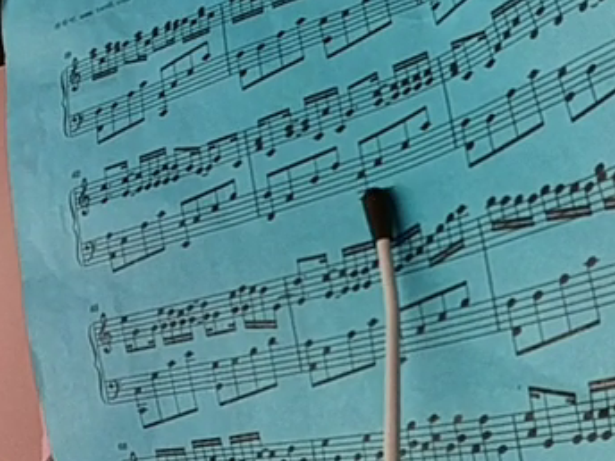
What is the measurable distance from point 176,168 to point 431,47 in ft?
0.24

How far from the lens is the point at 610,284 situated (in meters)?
0.09

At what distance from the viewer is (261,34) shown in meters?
0.15

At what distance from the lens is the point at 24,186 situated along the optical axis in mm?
183

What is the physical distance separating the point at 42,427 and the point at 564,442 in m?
0.76

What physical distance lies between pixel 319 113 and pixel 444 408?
72 millimetres

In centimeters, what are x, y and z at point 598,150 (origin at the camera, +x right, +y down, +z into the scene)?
(4.8, -1.4, 9.3)

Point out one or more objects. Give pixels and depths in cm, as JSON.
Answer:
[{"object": "cyan page", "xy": [547, 188], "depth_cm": 9.8}]

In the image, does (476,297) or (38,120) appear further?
(38,120)

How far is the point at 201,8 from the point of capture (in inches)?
6.31

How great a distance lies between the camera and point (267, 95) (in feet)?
0.49

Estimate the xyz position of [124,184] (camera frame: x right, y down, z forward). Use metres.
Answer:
(-0.051, -0.013, 0.167)

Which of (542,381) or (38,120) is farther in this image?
(38,120)

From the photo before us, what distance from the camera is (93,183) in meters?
0.17

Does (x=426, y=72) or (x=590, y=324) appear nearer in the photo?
(x=590, y=324)

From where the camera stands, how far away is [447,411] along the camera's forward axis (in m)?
0.11

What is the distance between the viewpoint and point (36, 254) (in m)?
0.18

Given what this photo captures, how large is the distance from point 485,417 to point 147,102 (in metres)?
0.12
